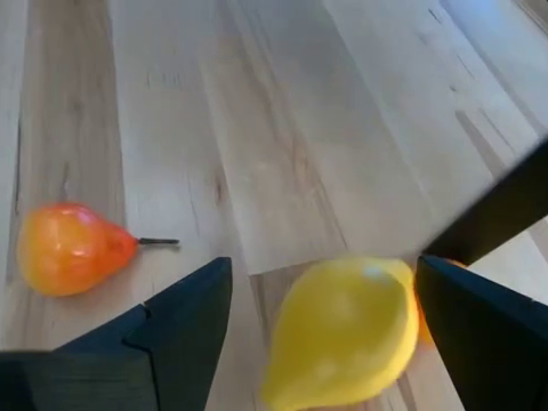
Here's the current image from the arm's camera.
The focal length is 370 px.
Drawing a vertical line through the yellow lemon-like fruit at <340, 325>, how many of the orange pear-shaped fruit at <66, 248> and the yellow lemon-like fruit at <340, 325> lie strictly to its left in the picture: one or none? One.
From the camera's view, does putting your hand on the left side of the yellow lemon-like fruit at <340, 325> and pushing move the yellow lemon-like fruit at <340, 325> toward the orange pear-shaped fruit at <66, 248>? No.
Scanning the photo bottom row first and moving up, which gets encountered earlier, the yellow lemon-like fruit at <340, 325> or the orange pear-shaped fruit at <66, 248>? The yellow lemon-like fruit.
